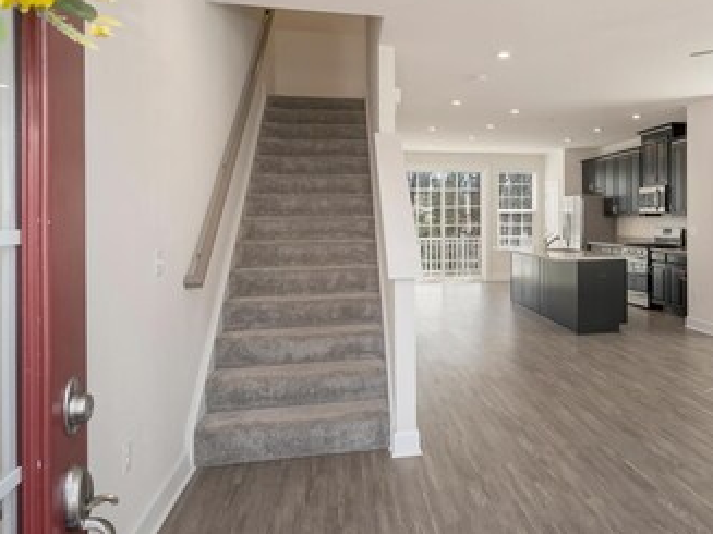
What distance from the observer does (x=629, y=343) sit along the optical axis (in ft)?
17.3

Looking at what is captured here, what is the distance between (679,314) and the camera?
6592 millimetres

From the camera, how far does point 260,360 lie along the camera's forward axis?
11.7ft

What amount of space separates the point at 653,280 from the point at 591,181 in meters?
2.77

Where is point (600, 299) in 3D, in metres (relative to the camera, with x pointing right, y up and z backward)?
(2.87, -0.39, -5.78)

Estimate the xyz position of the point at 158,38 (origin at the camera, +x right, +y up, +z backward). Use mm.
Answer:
(-822, 1023, -2571)

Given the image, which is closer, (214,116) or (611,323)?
(214,116)

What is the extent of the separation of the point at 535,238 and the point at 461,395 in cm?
767

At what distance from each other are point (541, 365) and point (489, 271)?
6391 mm

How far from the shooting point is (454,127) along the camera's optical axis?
25.7 ft

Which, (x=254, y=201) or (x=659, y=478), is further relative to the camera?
(x=254, y=201)

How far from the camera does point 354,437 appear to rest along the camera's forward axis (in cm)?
318

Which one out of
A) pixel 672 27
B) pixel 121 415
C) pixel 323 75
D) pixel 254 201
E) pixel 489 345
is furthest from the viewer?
pixel 323 75

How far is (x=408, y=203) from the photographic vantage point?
3.23 meters

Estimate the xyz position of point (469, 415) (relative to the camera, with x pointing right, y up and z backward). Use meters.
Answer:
(0.81, -1.00, -3.62)

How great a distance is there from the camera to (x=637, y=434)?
3054 millimetres

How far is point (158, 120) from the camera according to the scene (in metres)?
2.57

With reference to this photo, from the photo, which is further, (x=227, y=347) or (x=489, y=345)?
(x=489, y=345)

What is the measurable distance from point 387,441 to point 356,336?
0.69 m

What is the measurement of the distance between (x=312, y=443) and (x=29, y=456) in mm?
2298

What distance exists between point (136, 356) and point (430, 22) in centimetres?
263

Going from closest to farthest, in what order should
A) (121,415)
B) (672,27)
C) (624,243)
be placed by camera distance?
1. (121,415)
2. (672,27)
3. (624,243)

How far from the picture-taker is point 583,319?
5794 millimetres
